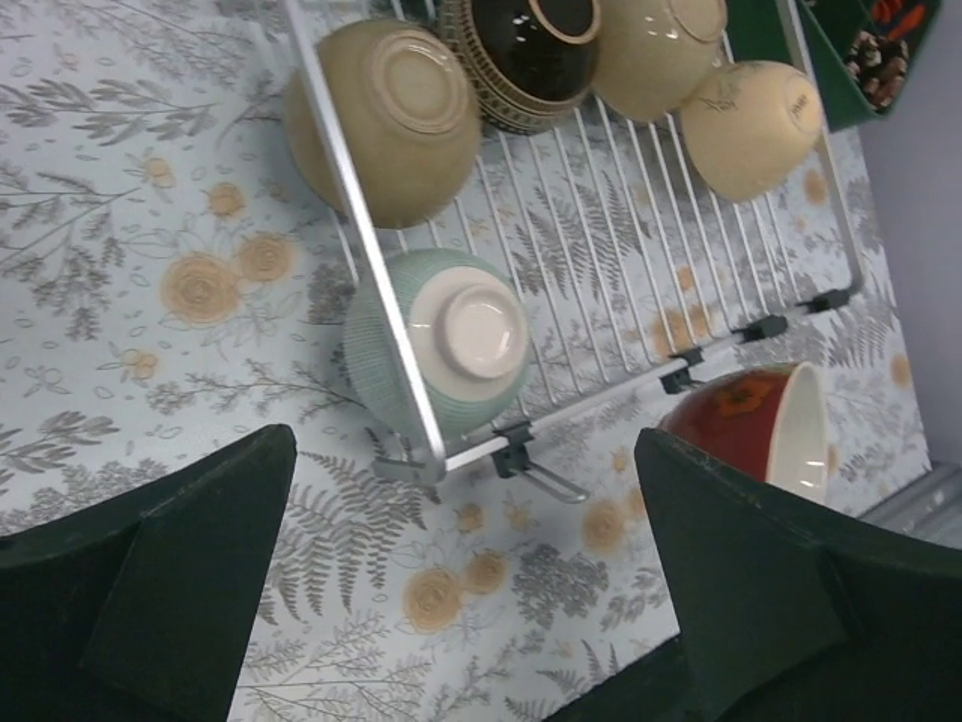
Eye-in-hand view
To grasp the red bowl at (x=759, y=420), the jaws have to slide right.
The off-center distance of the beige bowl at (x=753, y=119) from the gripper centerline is 20.8 centimeters right.
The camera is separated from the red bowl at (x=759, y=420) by 24.1 centimeters.
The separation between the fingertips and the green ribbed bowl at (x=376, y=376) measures 16.3 centimeters.
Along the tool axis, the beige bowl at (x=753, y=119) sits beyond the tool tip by 33.3 centimeters.
